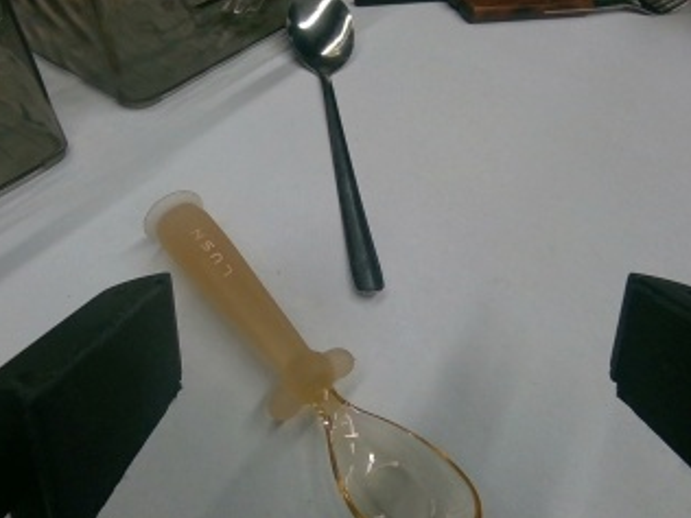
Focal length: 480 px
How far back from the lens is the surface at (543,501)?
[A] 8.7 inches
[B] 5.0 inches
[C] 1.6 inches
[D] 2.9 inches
B
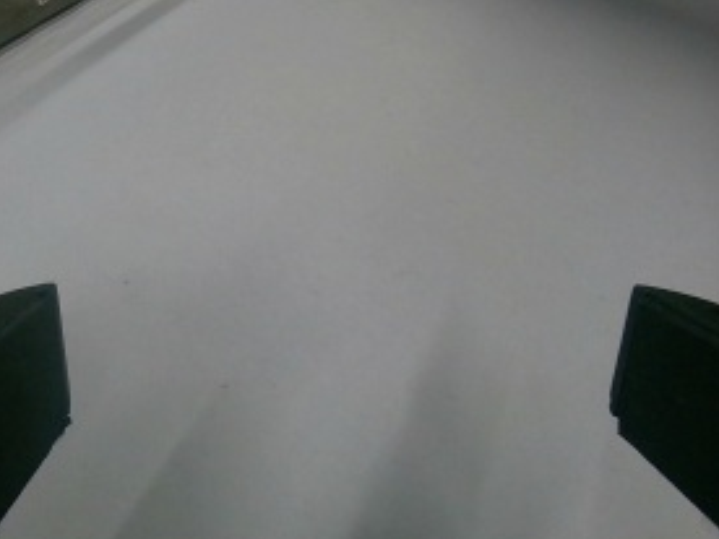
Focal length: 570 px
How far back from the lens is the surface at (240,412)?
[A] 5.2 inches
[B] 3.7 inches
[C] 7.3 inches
A
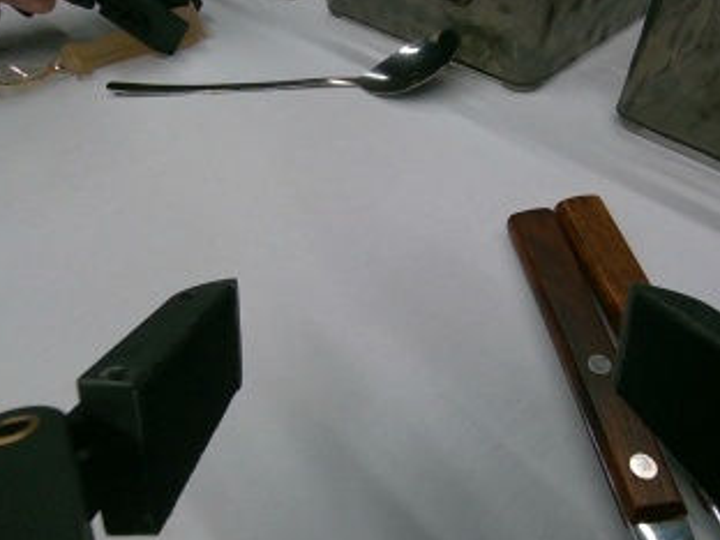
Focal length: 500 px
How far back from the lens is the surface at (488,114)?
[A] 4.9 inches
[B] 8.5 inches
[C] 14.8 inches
B
